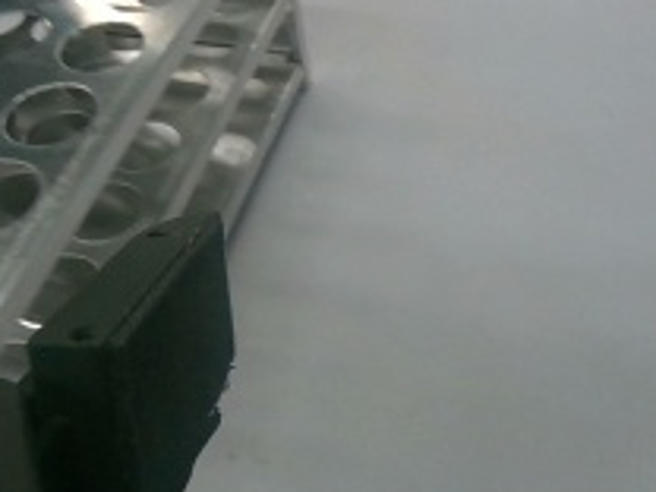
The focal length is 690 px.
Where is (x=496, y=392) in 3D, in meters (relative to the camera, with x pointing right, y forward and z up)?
(0.045, 0.179, -0.039)

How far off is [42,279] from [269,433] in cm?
7.4

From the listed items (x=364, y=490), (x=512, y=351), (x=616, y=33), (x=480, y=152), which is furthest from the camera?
(x=616, y=33)

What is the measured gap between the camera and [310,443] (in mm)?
175

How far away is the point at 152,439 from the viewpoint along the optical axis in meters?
0.08

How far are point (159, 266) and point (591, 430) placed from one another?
0.13 meters

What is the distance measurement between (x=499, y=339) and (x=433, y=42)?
5.42 inches

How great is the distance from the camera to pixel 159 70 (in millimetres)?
157

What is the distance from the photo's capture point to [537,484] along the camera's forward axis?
16.1cm

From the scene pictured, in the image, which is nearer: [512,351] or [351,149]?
[512,351]

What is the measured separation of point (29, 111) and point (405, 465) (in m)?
0.12

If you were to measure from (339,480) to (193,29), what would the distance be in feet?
0.38

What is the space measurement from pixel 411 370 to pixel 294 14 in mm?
129

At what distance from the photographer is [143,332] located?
0.08 metres

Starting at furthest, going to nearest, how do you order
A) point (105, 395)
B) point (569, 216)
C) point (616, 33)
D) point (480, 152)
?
point (616, 33) → point (480, 152) → point (569, 216) → point (105, 395)

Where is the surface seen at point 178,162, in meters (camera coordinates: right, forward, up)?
(-0.037, 0.181, 0.021)

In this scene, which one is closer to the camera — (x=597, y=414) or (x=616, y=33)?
(x=597, y=414)

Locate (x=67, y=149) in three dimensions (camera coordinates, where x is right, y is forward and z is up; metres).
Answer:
(-0.050, 0.140, 0.019)

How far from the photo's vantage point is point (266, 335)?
0.20 meters

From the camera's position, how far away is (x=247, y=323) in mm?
199

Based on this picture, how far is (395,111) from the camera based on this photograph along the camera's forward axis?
250mm

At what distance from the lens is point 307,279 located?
0.681 feet

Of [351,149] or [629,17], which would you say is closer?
[351,149]
